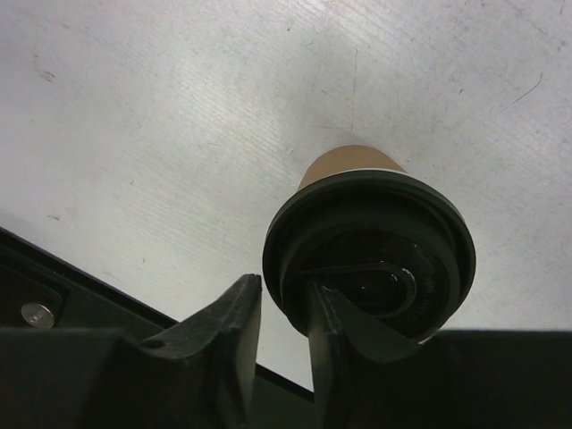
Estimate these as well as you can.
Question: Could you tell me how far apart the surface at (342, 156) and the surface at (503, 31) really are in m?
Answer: 0.109

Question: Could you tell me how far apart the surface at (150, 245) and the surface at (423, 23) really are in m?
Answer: 0.238

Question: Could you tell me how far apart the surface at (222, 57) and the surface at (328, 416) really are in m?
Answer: 0.196

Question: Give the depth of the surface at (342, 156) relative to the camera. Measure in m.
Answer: 0.200

